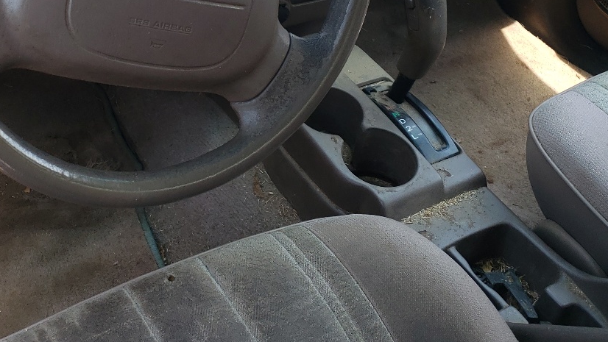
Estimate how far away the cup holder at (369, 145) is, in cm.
101.8
